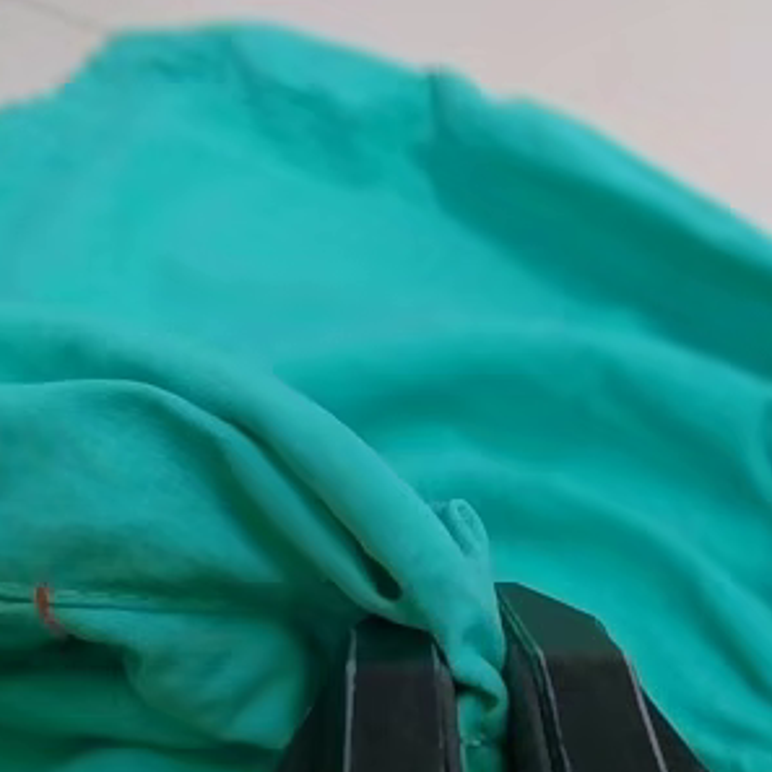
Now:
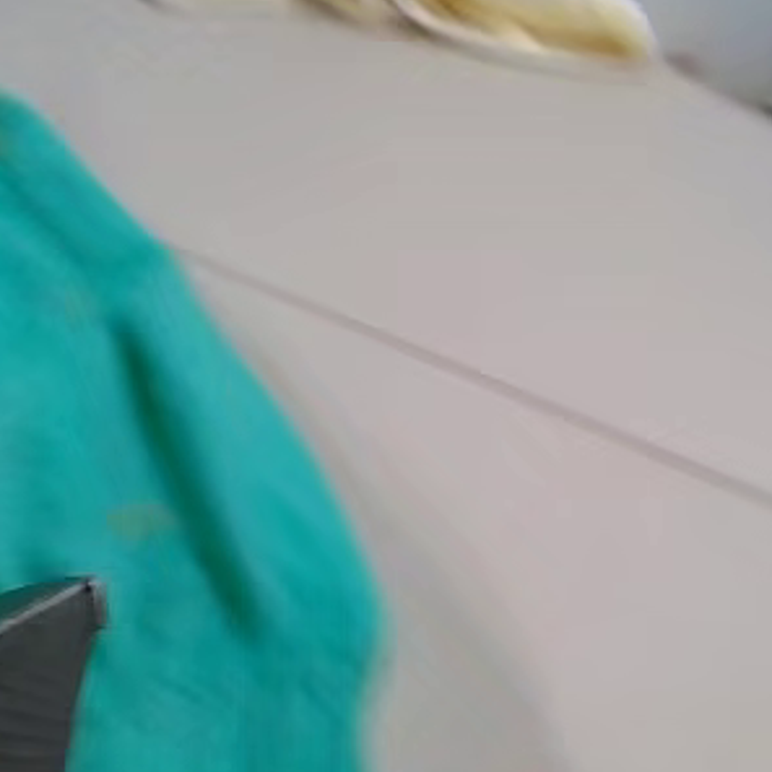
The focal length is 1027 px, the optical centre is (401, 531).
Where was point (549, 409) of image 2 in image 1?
out of view
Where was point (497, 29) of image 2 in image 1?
out of view
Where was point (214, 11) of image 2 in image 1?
out of view
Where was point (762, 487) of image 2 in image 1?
out of view
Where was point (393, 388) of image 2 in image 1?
out of view
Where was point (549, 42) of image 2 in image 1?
out of view
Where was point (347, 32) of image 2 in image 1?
out of view
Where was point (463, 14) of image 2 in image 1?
out of view
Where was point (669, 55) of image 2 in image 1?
out of view
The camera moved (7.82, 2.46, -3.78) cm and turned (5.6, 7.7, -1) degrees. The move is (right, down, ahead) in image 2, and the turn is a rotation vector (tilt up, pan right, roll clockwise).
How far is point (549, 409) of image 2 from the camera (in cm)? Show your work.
Same point in image 1: out of view, so can't triangulate
Depth ≈ 30.8 cm
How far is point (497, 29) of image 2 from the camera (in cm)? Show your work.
Same point in image 1: out of view, so can't triangulate
Depth ≈ 61.8 cm
